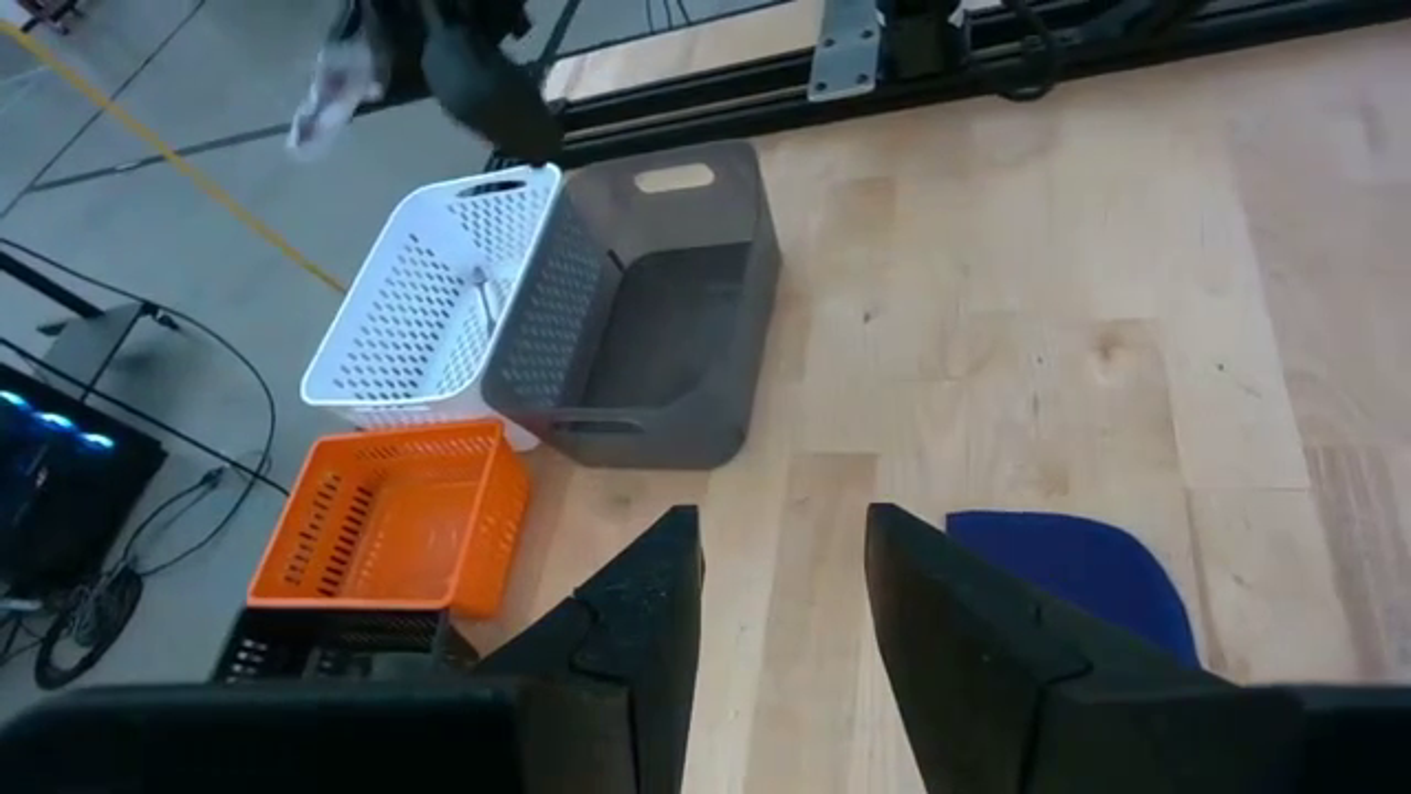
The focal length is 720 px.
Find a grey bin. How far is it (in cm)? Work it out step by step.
Location: (629, 349)
Edges: (604, 465), (666, 154)
Span in the image = √((666 − 604)² + (465 − 154)²) = 317 px
Real span ≈ 20.5 cm
Distance = focal length × real span ÷ span in the image = 720 × 20.5 ÷ 317 = 46.6 cm
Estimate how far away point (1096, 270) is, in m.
0.391
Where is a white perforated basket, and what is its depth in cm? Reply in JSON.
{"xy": [404, 351], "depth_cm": 52.2}
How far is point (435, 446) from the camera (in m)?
0.446
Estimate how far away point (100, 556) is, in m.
1.992
